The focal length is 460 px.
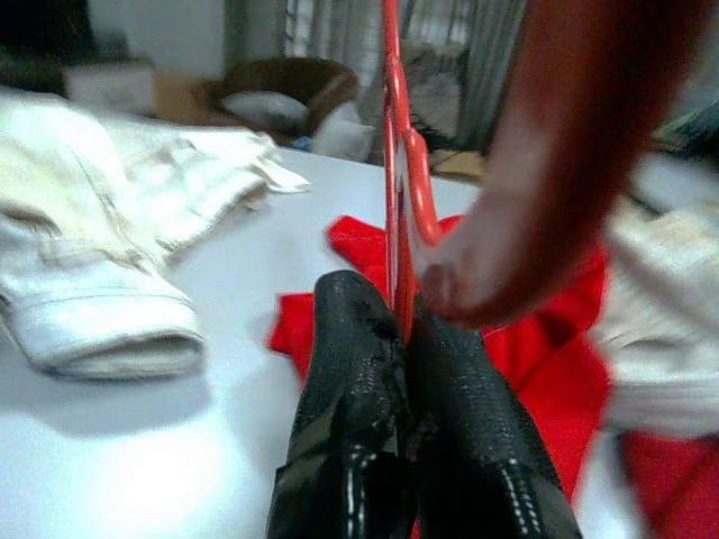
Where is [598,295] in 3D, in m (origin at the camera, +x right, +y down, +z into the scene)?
(0.170, 0.020, 0.317)

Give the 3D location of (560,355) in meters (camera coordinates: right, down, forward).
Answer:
(0.116, 0.050, 0.258)

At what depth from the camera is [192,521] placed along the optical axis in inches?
7.96

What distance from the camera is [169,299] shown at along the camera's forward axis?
25.3 centimetres

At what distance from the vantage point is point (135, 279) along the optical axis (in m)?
0.253

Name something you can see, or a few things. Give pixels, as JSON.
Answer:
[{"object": "hanger", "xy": [393, 135]}]

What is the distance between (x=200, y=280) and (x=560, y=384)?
269 mm

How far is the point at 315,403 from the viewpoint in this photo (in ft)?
0.204

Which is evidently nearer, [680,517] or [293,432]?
[293,432]

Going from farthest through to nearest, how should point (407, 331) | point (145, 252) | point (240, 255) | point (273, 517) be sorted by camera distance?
point (240, 255), point (145, 252), point (407, 331), point (273, 517)

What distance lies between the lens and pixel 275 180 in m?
0.557

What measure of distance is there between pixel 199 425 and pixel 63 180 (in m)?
0.242

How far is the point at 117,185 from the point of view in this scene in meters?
0.388

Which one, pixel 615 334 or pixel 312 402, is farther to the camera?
pixel 615 334

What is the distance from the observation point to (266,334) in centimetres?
31.8

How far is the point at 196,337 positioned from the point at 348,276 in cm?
18.7

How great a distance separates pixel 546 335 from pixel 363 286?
0.747 feet

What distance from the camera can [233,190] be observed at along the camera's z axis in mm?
463
